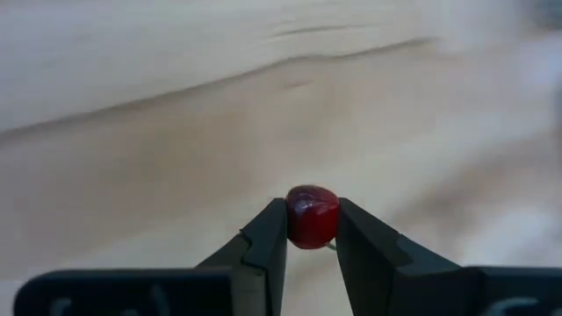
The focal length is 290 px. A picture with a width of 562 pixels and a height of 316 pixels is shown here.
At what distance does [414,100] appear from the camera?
17.2cm

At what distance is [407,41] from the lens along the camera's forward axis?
166mm

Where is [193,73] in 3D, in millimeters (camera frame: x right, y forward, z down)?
(-37, 117, -36)

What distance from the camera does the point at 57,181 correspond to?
0.101 metres

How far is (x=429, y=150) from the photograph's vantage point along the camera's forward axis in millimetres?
182

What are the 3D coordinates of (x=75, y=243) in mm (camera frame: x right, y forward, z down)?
(-77, 105, 31)

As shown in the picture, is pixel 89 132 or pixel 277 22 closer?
pixel 89 132

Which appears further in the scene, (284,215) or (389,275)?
(284,215)

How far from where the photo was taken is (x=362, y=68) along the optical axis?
0.504 feet

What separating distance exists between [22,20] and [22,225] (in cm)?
6.9

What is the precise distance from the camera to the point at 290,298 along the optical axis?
147 mm

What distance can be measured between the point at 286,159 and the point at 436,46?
124 mm

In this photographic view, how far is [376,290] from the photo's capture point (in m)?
0.067

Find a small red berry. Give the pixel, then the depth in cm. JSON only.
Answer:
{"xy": [312, 216], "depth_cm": 9.8}

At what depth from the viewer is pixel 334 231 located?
0.101m

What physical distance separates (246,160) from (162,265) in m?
0.057

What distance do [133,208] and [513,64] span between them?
27.2 cm
